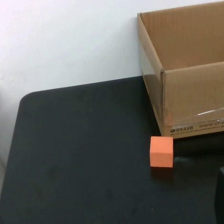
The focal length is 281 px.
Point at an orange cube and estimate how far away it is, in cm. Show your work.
Position in the image: (161, 151)
Endpoints: (161, 136), (161, 167)
Size in pixels = 167 - 136 = 31 px
Real size ≈ 5.0 cm
Depth = focal length · real size / size in pixels = 281 · 5.0 / 31 = 45.3 cm
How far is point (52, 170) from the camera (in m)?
0.486
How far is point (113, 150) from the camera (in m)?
0.508
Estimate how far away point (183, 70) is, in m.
0.403
